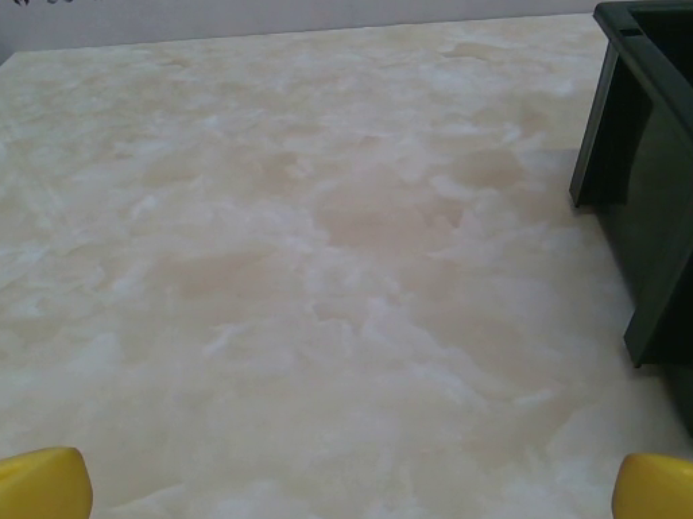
**Question:** By how much should the gripper move forward to bring its tips level with the black bin at [692, 227]? No need to be exact.
**Answer:** 7 cm

**Question:** Please give the horizontal and the vertical move that line up the jaws with the black bin at [692, 227]. No need to be exact.
**Answer:** Right: 10 cm and up: 2 cm

